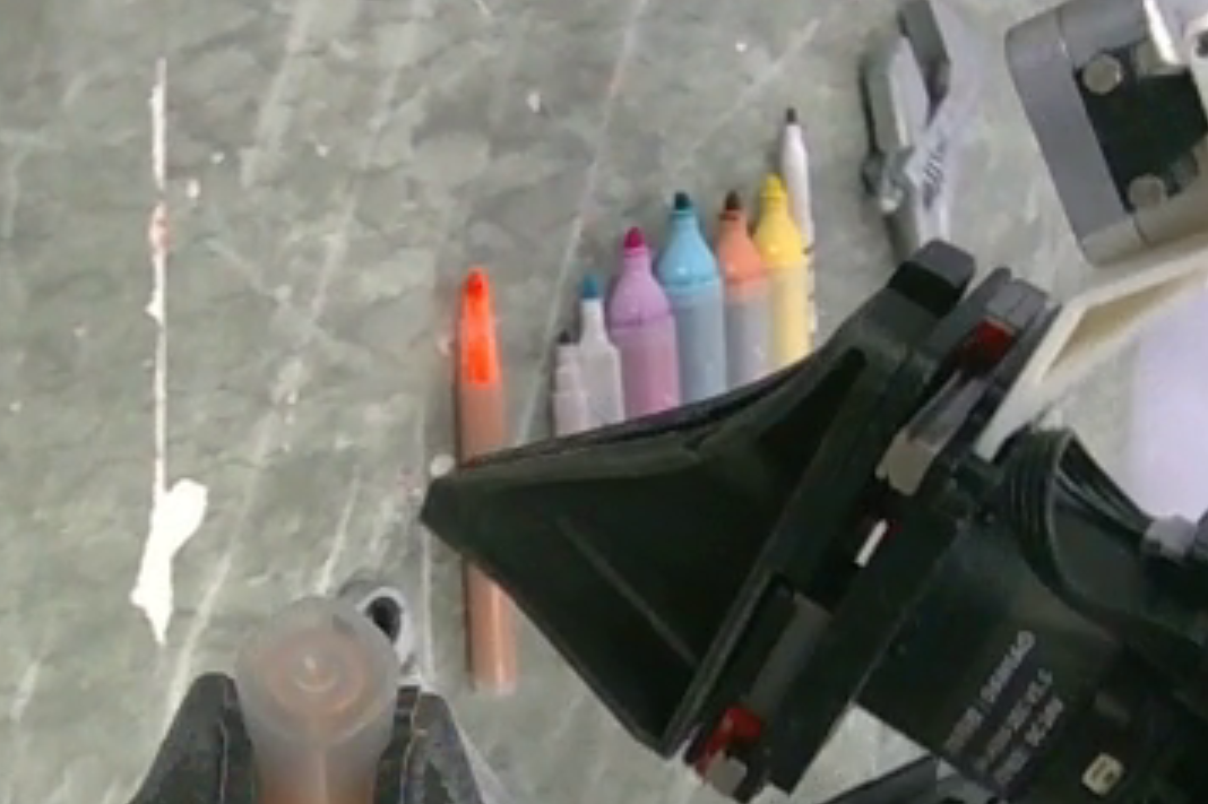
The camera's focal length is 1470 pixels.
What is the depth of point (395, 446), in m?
0.345
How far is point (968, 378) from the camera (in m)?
0.246
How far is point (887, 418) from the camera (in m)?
0.248
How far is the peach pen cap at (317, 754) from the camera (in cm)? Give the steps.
Actual size ≈ 1.0 cm
Endpoints: (256, 754), (381, 754)
Size in the image = 381 − 256 = 125 px
Distance = focal length × actual size / size in the image = 1470 × 1.0 / 125 = 11.8 cm
